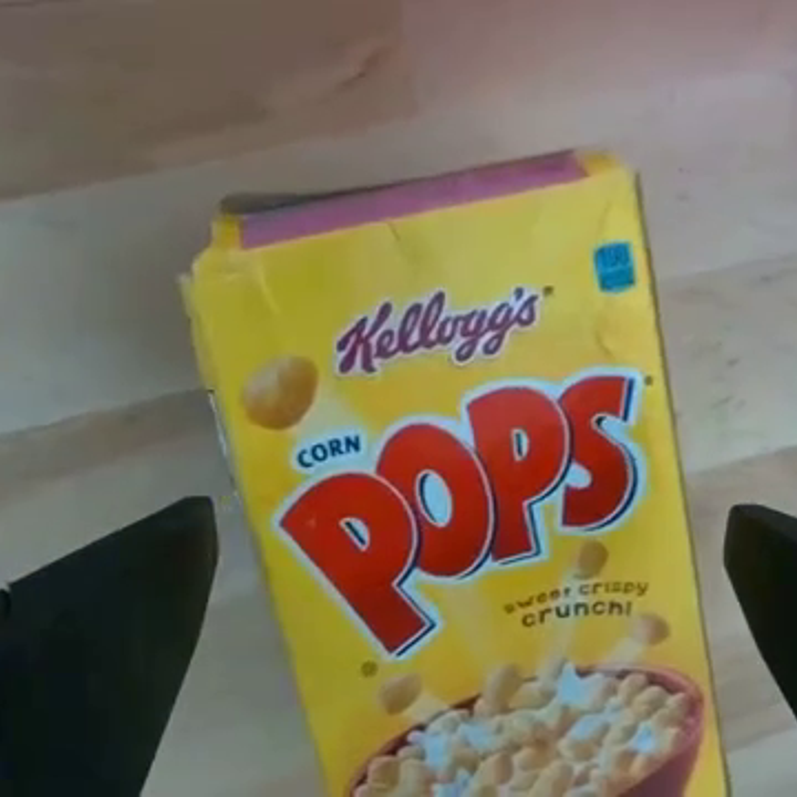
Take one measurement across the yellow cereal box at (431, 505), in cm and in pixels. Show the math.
Real span ~ 7.0 cm
Edges: (255, 532), (678, 468)
Span in the image = sqrt((678 - 255)**2 + (532 - 468)**2) = 428 px
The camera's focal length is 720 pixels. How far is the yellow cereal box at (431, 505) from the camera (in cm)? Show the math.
Depth = focal length * real span / span in the image = 720 * 7.0 / 428 = 11.8 cm
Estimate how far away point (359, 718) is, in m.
0.119
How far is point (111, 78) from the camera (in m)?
0.134
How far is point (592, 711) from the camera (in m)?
0.126
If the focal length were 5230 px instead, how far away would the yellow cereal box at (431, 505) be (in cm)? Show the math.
Depth = focal length * real span / span in the image = 5230 * 7.0 / 428 = 85.5 cm
